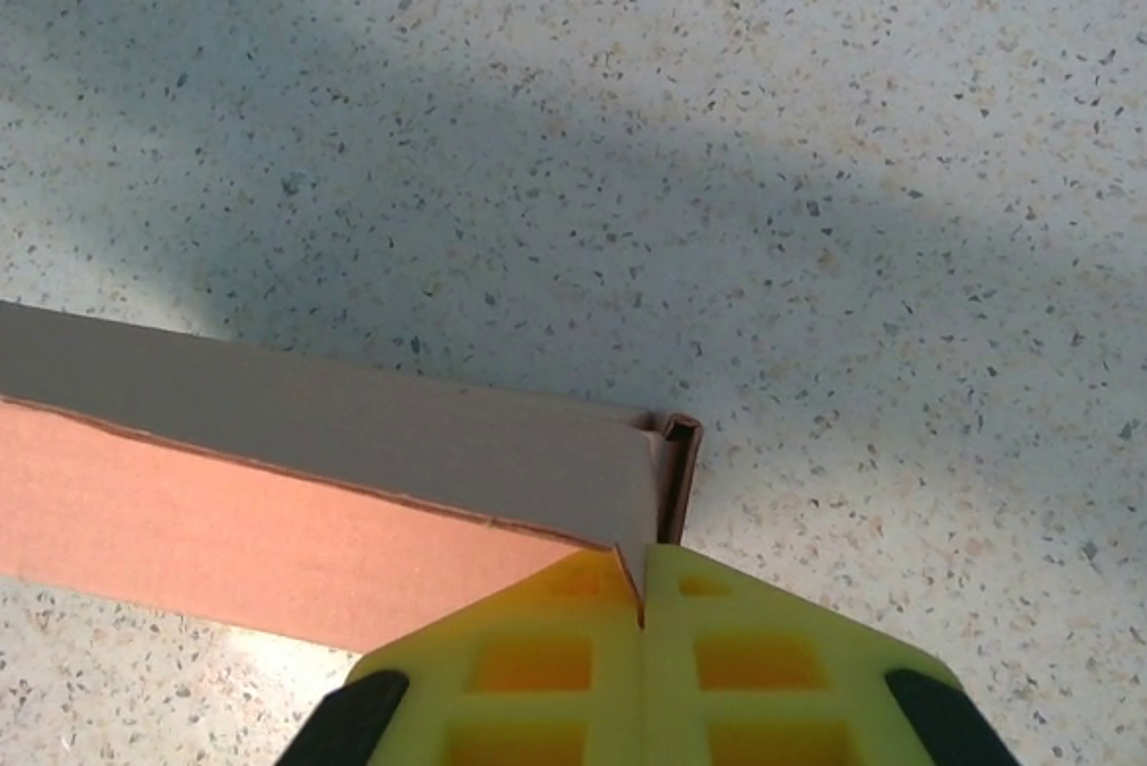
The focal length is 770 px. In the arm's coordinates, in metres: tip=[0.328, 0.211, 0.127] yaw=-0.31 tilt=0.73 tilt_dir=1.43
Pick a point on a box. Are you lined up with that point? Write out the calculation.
Box: at (296, 479)
Where the gripper would land if lowered vertically: (710, 543)
Gap right in the picture: about -0.044 m
Gap up in the picture: about 0.013 m
Picture right, in the arm's axes = (cos(yaw), sin(yaw)) = (cos(-0.31), sin(-0.31)) = (0.952, -0.305)
Picture up, in the arm's axes = (-sin(yaw), cos(yaw)) = (0.305, 0.952)
Move = gap right * picture right + gap up * picture up = -0.044 * (0.952, -0.305) + 0.013 * (0.305, 0.952) = (-0.038, 0.026) m
Goal = tip + move = (0.328, 0.211) + (-0.038, 0.026) = (0.290, 0.237) m
Length of the move = sqrt((-0.038)^2 + 0.026^2) = 0.046 m
Lined up (within 0.02 m)? 0.046 >= 0.02, so no
